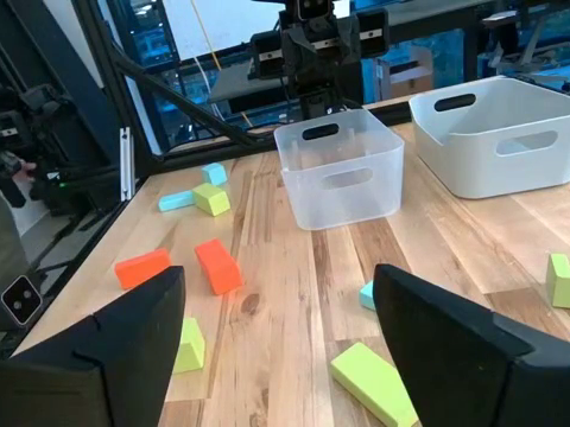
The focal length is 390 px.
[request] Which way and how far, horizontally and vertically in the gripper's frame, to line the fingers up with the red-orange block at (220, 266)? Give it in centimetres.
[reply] Move 4.0 cm left and 13.4 cm down.
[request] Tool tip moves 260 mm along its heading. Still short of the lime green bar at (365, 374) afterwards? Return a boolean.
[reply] False
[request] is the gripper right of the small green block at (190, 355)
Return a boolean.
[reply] True
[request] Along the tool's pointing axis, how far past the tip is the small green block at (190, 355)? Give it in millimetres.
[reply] Still 156 mm.
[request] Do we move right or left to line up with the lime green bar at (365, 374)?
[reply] Right, I think.
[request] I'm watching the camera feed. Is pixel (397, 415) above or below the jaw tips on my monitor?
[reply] Pixel (397, 415) appears below the jaw tips in the picture.
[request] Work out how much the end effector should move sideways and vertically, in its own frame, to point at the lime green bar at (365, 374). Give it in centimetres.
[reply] Move the gripper 6.8 cm right and 13.8 cm down.
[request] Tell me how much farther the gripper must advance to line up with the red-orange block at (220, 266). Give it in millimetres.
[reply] 256 mm.
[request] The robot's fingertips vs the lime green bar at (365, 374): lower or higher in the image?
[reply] The robot's fingertips are higher in the image.
